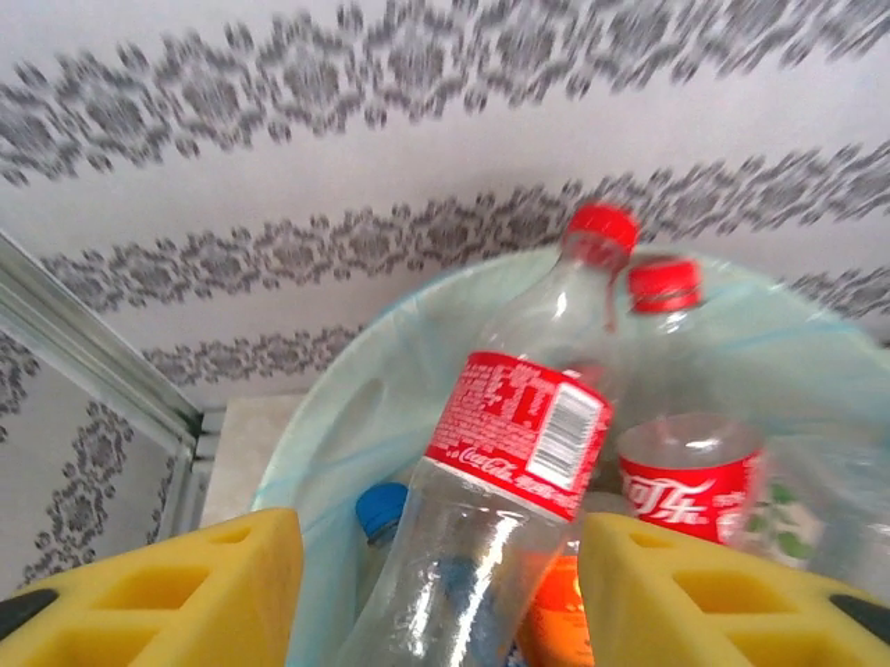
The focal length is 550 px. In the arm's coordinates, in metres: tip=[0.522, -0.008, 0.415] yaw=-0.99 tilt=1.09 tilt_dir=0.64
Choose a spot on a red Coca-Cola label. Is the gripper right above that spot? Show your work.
Red Coca-Cola label: at (520, 427)
Going straight down, the gripper lands at: (477, 637)
Error right in the picture ≈ 0.019 m
Error up in the picture ≈ 0.060 m
Picture right, in the arm's axes = (cos(yaw), sin(yaw)) = (cos(-0.99), sin(-0.99)) = (0.549, -0.836)
Picture up, in the arm's axes = (-sin(yaw), cos(yaw)) = (0.836, 0.549)
Move = error right × picture right + error up × picture up = 0.019 × (0.549, -0.836) + 0.060 × (0.836, 0.549) = (0.061, 0.017) m
New position = tip + move = (0.522, -0.008) + (0.061, 0.017) = (0.583, 0.009) m
Length of the move = √(0.061² + 0.017²) = 0.063 m
Lined up (within 0.02 m)? 0.063 ≥ 0.02, so no
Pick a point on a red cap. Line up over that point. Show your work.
Red cap: at (665, 284)
Going straight down, the gripper lands at: (477, 637)
Error right in the picture ≈ 0.087 m
Error up in the picture ≈ 0.131 m
Picture right, in the arm's axes = (cos(yaw), sin(yaw)) = (cos(-0.99), sin(-0.99)) = (0.549, -0.836)
Picture up, in the arm's axes = (-sin(yaw), cos(yaw)) = (0.836, 0.549)
Move = error right × picture right + error up × picture up = 0.087 × (0.549, -0.836) + 0.131 × (0.836, 0.549) = (0.157, -0.001) m
New position = tip + move = (0.522, -0.008) + (0.157, -0.001) = (0.679, -0.009) m
Length of the move = √(0.157² + (-0.001)²) = 0.157 m
Lined up before moving (within 0.02 m)? 0.157 ≥ 0.02, so no
